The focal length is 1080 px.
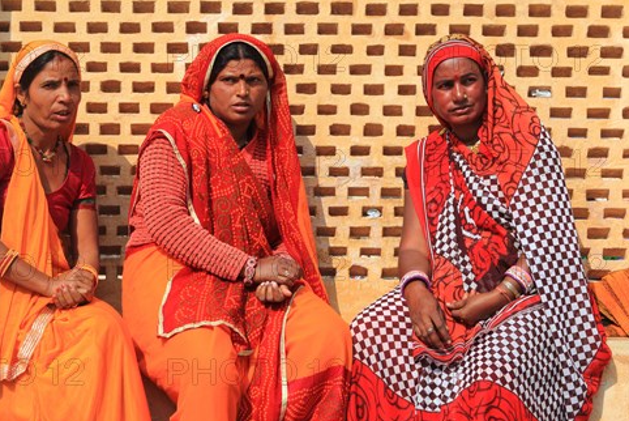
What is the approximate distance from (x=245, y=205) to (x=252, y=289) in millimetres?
343

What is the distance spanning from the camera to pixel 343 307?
16.0 feet

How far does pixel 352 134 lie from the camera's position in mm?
4907

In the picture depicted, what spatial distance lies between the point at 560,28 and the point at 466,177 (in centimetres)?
110

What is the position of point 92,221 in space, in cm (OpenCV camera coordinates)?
(-91, 5, 440)

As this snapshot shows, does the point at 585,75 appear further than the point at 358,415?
Yes

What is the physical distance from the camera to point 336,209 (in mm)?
4929

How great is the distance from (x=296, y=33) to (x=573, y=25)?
1260 mm

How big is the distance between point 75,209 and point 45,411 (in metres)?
0.94

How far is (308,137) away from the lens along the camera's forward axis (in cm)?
491

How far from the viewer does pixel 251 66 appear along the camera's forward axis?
4.27 meters

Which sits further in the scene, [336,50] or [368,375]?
[336,50]

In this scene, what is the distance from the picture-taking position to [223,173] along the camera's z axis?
4.23 m

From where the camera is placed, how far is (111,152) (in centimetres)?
484

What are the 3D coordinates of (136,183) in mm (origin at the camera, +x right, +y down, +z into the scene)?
(-723, -109, 4381)

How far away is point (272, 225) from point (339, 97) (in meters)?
0.81

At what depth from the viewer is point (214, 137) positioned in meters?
4.25

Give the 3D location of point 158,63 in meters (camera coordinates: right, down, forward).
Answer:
(-0.70, -0.66, 4.86)

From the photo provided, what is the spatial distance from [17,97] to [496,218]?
76.2 inches

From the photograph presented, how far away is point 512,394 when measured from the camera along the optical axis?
12.3 feet

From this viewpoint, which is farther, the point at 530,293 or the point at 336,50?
the point at 336,50
